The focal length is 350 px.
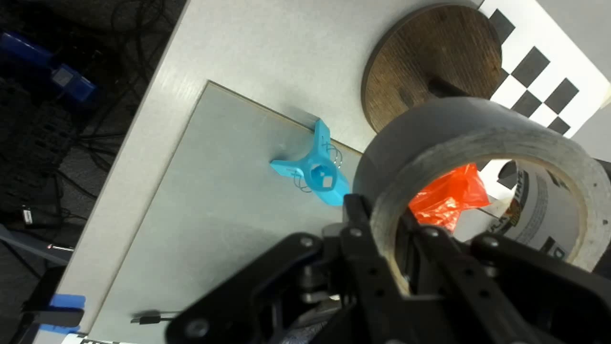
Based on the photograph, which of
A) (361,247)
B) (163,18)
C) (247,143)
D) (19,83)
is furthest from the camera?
(163,18)

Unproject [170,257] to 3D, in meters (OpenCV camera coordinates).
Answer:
(-0.181, 0.113, 0.464)

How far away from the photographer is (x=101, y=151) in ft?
3.973

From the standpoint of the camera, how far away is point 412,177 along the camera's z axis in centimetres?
13.1

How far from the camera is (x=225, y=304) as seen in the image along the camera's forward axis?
0.092 metres

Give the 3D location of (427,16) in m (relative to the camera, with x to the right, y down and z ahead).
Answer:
(0.127, -0.164, 0.369)

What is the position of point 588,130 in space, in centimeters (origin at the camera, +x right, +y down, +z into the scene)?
(43.6, -6.6, 54.3)

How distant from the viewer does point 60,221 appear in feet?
4.366

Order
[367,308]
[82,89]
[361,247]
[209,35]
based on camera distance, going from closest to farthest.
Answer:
1. [367,308]
2. [361,247]
3. [209,35]
4. [82,89]

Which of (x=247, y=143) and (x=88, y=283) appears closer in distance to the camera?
(x=247, y=143)

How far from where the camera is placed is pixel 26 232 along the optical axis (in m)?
1.296

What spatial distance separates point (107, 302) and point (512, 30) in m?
0.624

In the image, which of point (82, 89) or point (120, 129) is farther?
point (120, 129)

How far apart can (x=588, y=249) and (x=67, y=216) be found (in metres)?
1.570

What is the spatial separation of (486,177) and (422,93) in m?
0.205

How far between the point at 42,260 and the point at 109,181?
1316mm

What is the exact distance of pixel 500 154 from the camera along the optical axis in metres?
0.129

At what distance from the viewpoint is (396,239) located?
0.143 metres

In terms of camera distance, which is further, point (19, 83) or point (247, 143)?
point (19, 83)

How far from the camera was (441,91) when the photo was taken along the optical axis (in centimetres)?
39.2

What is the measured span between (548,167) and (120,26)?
3.812 ft

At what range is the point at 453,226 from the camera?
1.712ft

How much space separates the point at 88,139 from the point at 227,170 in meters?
0.995
